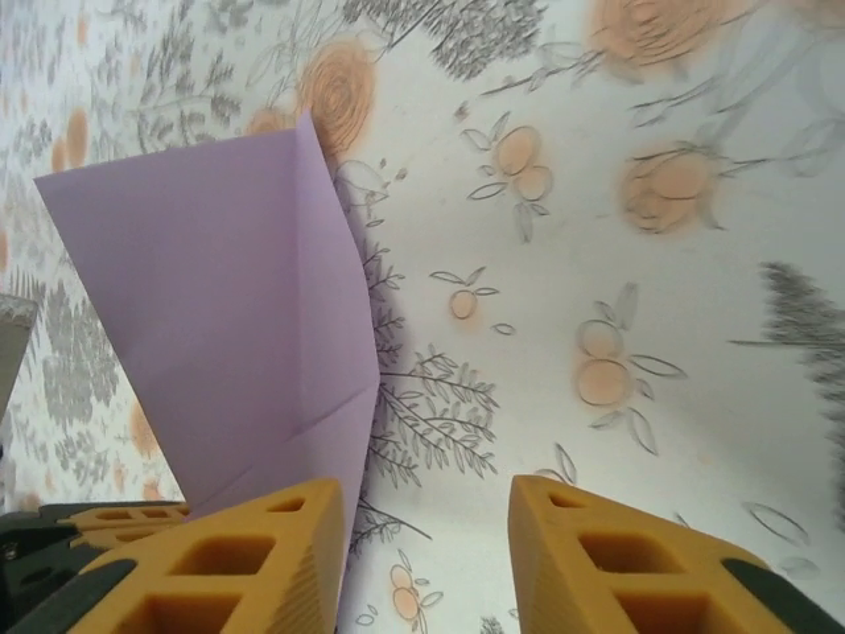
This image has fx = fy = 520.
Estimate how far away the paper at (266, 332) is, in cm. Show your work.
Actual size ~ 7.2 cm
Opposite edges: (129, 381), (368, 296)
Apparent size = sqrt((368 - 129)**2 + (381 - 296)**2) = 254 px
Depth = focal length * actual size / apparent size = 520 * 7.2 / 254 = 14.7 cm
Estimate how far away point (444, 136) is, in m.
0.15
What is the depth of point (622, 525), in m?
0.07
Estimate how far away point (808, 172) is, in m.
0.09
